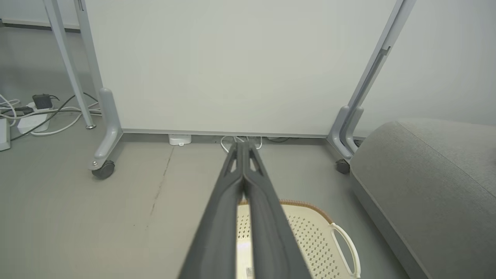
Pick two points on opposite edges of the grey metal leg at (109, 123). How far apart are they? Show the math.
True span ≈ 24.0 cm
Endpoints: (103, 166), (113, 98)
Span in the image = sqrt((113 - 103)^2 + (166 - 98)^2) = 69 px
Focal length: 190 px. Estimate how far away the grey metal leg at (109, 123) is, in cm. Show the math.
Depth = focal length * true span / span in the image = 190 * 24.0 / 69 = 66.1 cm
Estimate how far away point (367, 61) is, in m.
0.722
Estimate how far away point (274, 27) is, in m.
0.604
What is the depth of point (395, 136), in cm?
52.7
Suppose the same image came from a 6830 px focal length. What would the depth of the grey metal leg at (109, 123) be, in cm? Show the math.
Depth = focal length * true span / span in the image = 6830 * 24.0 / 69 = 2375.7 cm
